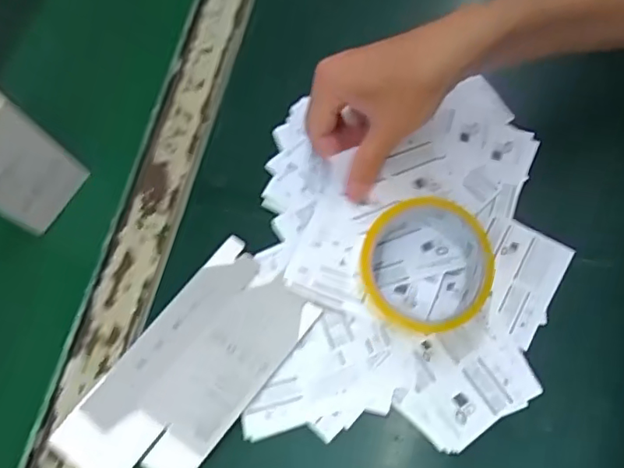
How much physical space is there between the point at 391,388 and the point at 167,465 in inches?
6.28

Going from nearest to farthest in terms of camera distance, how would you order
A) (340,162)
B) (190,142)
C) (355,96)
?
(355,96)
(340,162)
(190,142)

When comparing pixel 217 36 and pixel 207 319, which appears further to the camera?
pixel 217 36

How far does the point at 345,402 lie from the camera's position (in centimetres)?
40.3

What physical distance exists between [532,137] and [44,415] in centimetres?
42.7

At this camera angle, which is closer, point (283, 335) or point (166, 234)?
point (283, 335)

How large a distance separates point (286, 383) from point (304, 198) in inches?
5.76

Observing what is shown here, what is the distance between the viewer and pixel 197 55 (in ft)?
1.793

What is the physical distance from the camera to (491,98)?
18.77 inches

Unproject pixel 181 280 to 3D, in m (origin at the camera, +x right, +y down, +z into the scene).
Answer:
(-0.096, 0.038, 0.465)

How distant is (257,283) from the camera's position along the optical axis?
447mm

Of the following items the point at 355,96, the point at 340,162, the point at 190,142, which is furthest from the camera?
the point at 190,142

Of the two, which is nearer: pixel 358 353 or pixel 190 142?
pixel 358 353

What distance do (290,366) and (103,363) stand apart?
0.451ft

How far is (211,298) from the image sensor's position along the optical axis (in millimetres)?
443

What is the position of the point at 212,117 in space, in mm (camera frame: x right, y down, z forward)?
(-80, -98, 521)

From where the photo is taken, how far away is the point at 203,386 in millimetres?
419

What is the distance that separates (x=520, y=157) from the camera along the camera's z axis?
45.3cm

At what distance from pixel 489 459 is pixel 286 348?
0.543ft

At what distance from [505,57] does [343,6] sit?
9.62 inches

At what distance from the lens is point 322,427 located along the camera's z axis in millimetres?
399

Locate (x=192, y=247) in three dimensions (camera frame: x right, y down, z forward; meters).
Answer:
(-0.089, 0.012, 0.476)

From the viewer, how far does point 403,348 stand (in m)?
0.409
